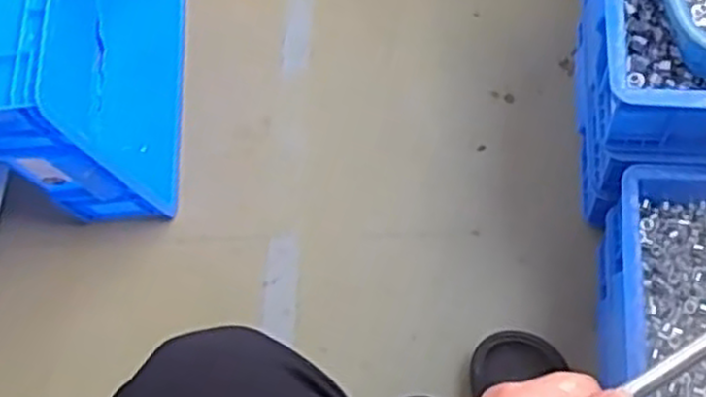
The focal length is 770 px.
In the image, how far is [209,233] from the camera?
0.962 meters

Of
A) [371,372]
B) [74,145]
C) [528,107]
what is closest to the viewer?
[74,145]

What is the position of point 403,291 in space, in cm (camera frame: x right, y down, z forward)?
(6.2, 10.6, 89.6)

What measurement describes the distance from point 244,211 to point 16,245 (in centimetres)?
24.4

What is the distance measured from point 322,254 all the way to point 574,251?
30.1 centimetres

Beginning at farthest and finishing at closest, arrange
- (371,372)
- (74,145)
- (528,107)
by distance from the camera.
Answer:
(528,107) > (371,372) > (74,145)

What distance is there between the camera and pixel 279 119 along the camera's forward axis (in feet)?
3.294

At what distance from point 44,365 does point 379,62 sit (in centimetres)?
52.0

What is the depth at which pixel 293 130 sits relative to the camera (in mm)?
994

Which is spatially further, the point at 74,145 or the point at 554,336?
the point at 554,336

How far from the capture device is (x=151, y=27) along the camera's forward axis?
1.059 metres

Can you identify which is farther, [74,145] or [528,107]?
[528,107]

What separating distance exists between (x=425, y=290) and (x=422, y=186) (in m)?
0.126

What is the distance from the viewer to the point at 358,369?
0.865 m

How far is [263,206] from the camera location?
3.186ft

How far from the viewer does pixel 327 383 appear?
0.512 m

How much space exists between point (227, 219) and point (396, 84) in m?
0.268

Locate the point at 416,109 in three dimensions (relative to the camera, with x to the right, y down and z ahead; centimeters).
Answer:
(8.4, -11.4, 96.9)

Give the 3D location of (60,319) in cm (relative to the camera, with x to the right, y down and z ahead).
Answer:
(-31.3, 13.0, 90.6)

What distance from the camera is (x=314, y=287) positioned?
910 millimetres

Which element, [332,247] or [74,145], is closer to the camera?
[74,145]

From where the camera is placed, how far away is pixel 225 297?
94.9 cm

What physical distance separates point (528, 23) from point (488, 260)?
1.082ft
